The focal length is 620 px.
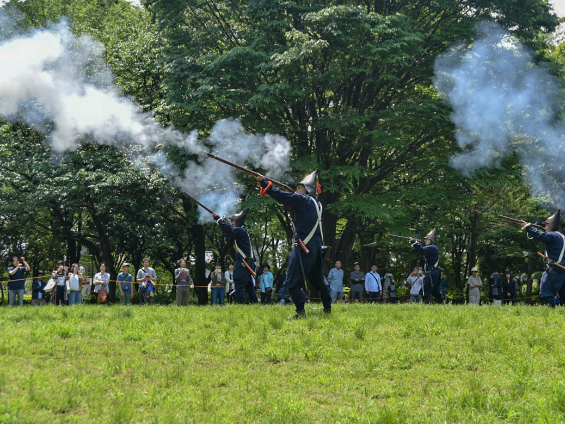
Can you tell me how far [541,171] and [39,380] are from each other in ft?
90.9

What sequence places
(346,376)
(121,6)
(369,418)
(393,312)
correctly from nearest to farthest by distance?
(369,418), (346,376), (393,312), (121,6)

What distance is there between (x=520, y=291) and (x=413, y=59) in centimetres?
2615

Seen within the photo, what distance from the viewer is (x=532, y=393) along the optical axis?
20.9ft

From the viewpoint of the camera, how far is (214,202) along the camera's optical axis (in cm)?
2427

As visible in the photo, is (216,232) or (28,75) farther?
(216,232)

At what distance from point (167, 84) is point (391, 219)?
10.3 metres

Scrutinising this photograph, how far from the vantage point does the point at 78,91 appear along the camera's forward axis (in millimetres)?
25592

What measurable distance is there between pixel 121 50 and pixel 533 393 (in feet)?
88.7

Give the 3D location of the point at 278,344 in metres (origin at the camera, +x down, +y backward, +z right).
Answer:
(1.83, -8.61, -0.06)

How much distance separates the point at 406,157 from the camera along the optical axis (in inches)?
1060

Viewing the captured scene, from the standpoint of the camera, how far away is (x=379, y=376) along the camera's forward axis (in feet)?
23.9

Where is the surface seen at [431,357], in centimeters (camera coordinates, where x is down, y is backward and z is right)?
(190, -803, 194)

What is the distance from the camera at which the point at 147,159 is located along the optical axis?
25802mm

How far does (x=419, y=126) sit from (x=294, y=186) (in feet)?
20.0

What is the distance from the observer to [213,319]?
34.8ft

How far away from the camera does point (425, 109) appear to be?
76.2 feet

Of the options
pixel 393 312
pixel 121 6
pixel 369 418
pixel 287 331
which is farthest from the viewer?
pixel 121 6

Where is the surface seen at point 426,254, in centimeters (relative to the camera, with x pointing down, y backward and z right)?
(135, -1938, 452)

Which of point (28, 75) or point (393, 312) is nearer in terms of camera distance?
point (393, 312)

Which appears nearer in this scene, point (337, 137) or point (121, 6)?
point (337, 137)

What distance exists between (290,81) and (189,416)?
18400 millimetres

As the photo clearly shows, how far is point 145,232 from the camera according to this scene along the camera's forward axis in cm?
3368
